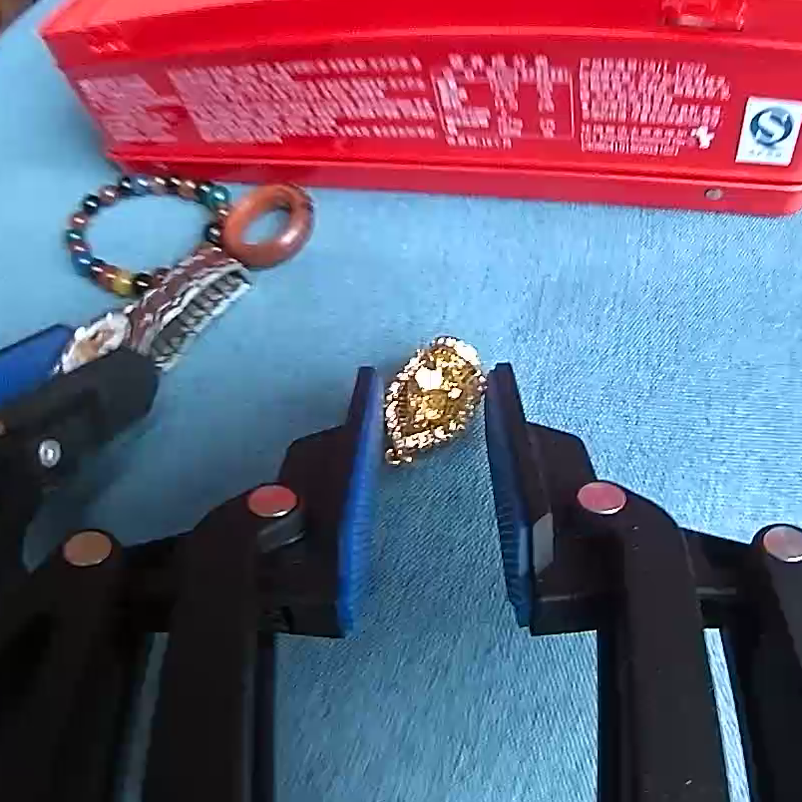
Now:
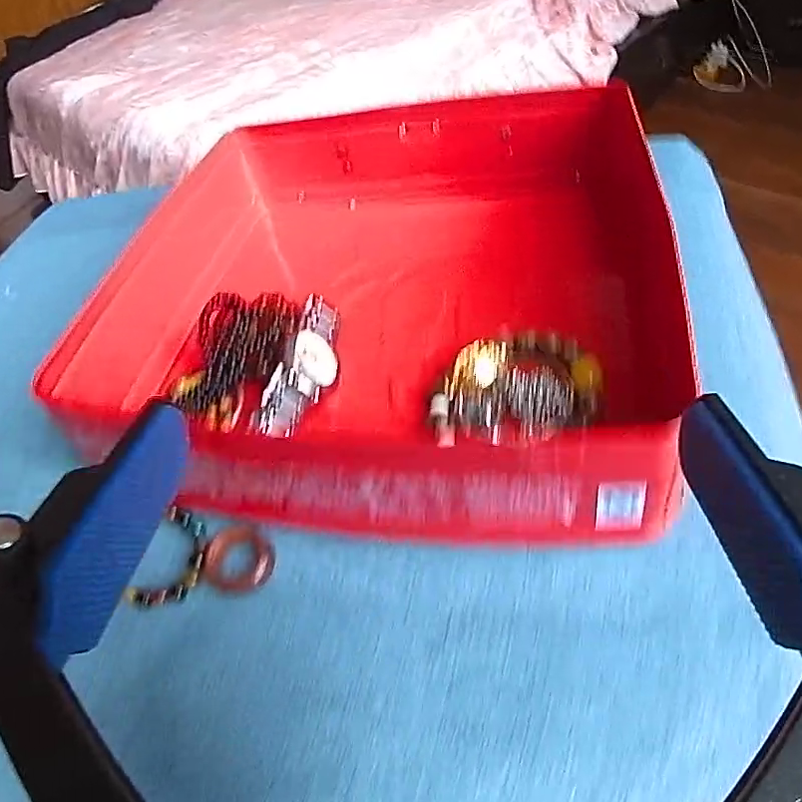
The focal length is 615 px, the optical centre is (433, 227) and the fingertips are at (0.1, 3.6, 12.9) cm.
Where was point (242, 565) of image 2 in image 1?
[272, 231]
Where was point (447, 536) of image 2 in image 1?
[540, 186]
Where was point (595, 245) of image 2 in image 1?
out of view
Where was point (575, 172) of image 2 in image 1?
out of view
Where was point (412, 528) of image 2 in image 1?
[497, 169]
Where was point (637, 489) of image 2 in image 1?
[793, 114]
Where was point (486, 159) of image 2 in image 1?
out of view
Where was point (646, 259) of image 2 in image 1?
out of view
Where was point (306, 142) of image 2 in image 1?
out of view
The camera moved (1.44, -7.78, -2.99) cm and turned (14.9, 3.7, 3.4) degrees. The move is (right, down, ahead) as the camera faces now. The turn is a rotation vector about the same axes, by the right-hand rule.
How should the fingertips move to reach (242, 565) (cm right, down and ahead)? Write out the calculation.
In image 1: (272, 231)
Lens distortion: too large to triangulate
Depth by eye ~ 19.9 cm
Right of the camera ~ -7.2 cm
Down from the camera ~ 12.8 cm
From the fingertips = (right, down, depth) - fingertips = (-7.2, 12.8, 19.9) - (0.1, 3.6, 12.9) = (-7.3, 9.2, 7.0) cm
Would the fingertips close on that exact spot? no
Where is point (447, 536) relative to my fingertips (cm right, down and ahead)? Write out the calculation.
In image 1: (540, 186)
Lens distortion: too large to triangulate
Depth by eye ~ 19.1 cm
Right of the camera ~ 0.5 cm
Down from the camera ~ 10.5 cm
From the fingertips = (right, down, depth) - fingertips = (0.5, 10.5, 19.1) - (0.1, 3.6, 12.9) = (0.4, 6.9, 6.2) cm
Would the fingertips close on that exact spot? no
